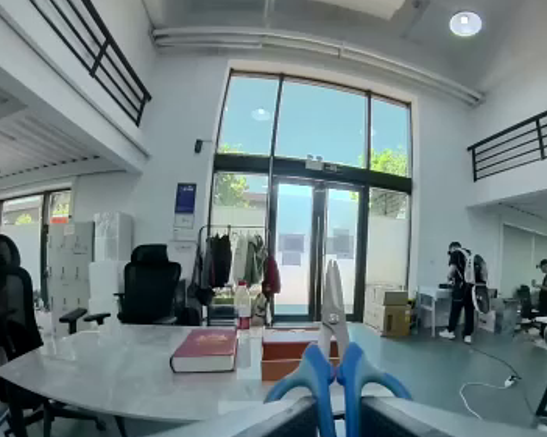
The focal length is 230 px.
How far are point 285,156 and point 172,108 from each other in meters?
2.043

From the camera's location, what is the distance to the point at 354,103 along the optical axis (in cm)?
439.2

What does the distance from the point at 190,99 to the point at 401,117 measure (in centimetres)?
385.9

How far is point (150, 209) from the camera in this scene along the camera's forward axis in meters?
3.615

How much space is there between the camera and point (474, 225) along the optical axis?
364.2cm

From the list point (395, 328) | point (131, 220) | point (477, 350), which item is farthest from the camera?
point (131, 220)

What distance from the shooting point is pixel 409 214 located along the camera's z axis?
3.968m

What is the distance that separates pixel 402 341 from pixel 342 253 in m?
1.762

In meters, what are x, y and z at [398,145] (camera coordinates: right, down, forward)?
(2.308, -1.522, 4.216)

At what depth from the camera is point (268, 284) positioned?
10.514ft

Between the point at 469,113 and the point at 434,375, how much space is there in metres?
5.493

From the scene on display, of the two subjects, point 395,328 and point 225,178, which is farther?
point 225,178

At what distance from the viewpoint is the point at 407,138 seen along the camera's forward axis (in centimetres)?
425.8

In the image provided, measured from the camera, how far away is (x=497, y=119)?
10.647ft

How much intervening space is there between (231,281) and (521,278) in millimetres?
6265

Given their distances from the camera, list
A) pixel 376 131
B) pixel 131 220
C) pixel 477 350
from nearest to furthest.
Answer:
pixel 477 350
pixel 131 220
pixel 376 131

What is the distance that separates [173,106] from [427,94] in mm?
4720

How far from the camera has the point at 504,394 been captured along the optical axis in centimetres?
92.9

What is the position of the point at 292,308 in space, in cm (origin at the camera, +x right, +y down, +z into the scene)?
(26.4, 143.2, 361.3)

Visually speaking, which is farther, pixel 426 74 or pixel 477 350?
pixel 426 74

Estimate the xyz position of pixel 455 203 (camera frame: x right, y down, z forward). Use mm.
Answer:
(3397, -477, 3709)

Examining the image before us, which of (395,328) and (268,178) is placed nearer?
(395,328)

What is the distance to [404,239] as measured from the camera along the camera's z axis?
387.5cm
